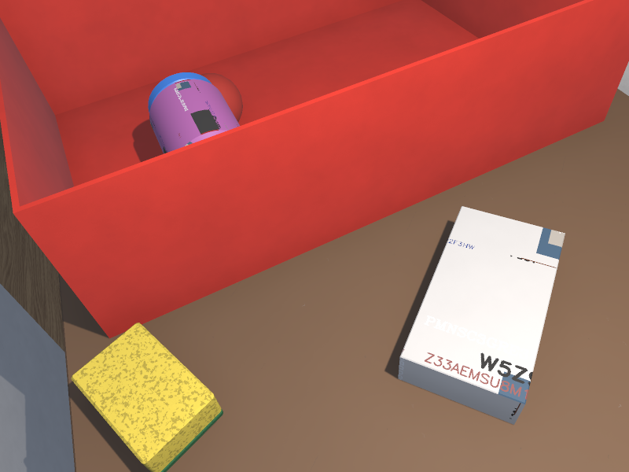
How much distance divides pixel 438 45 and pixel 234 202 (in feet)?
1.551

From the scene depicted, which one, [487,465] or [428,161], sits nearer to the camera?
[487,465]

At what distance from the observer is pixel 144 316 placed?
1.576ft

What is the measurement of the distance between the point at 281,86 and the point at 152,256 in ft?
1.220

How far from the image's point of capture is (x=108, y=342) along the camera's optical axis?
1.563 ft

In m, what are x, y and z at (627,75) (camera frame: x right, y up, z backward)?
(0.431, 0.222, -0.714)

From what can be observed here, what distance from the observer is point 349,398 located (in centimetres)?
42.2

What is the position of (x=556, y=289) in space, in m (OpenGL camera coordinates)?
(0.221, -0.048, -0.473)

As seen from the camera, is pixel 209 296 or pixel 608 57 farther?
pixel 608 57

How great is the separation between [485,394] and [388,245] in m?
0.184

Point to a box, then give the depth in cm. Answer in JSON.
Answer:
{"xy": [484, 314], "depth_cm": 41.7}

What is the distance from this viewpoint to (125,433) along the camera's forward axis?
1.254 feet

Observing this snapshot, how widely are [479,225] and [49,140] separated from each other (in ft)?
1.566

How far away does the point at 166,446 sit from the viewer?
1.240 ft

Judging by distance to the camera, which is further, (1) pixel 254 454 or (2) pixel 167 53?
(2) pixel 167 53

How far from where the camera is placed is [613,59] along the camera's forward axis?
0.544 meters

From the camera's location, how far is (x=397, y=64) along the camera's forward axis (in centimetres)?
72.9

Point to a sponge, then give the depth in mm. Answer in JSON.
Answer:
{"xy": [148, 398], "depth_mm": 398}

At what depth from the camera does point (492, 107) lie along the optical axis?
50.6 cm
